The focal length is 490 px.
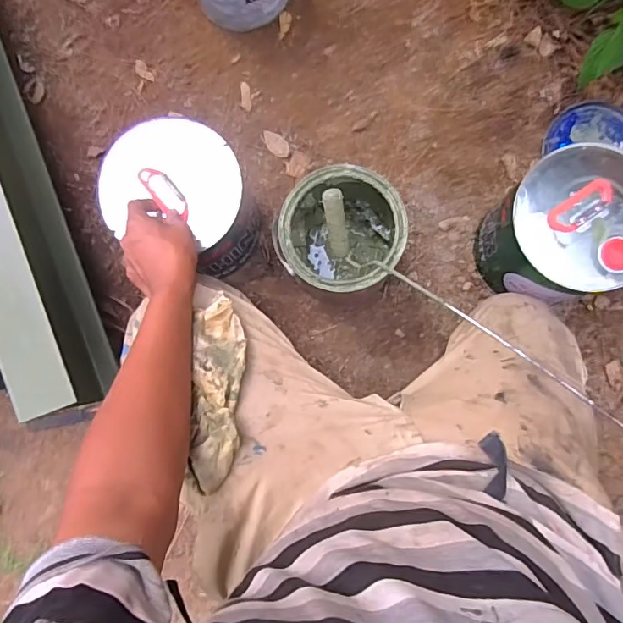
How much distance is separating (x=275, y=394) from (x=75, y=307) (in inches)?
16.78

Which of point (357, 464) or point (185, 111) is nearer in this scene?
point (357, 464)

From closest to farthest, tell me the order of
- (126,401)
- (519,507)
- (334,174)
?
(126,401)
(519,507)
(334,174)

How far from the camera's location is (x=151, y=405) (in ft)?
1.39

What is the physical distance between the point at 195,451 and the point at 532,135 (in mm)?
776

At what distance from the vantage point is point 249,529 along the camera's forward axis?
0.47 m

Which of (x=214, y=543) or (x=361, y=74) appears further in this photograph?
(x=361, y=74)

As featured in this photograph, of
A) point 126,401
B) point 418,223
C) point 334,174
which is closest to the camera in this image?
point 126,401

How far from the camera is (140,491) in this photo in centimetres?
36.7

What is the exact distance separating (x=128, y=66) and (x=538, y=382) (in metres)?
0.88

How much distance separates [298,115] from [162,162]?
320 mm

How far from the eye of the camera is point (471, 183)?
2.829 feet

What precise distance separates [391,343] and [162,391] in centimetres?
48.4

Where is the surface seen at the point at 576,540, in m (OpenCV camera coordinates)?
(0.260, 0.225, 0.477)

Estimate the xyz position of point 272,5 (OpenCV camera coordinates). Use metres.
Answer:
(-0.068, -0.532, 0.867)

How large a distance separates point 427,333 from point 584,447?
1.046 feet

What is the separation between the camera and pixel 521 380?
23.59 inches

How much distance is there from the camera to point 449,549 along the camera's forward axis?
1.116 feet

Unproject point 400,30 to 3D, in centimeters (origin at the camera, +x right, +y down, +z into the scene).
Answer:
(15.9, -50.1, 88.8)

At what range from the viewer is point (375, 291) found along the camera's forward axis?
84.5 cm

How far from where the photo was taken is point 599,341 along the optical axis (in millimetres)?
838

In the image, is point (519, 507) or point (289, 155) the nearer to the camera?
point (519, 507)

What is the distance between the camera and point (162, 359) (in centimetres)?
45.9
